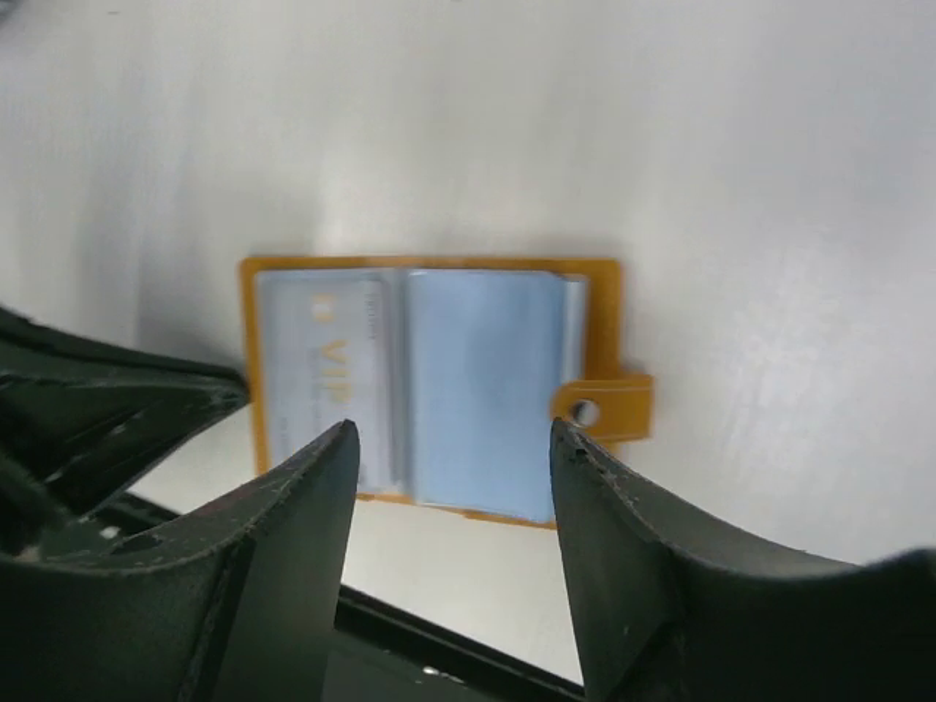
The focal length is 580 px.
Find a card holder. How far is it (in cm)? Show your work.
Position in the image: (454, 357)
Opposite edges: (446, 258), (446, 508)
Size in pixels = 508 - 258 = 250 px
True size ≈ 10.2 cm
Depth = focal length * true size / size in pixels = 580 * 10.2 / 250 = 23.7 cm
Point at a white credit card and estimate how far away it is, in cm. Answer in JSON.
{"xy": [323, 318], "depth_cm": 24.1}
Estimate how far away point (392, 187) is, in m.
0.224
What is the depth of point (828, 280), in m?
0.187
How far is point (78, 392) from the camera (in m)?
0.206
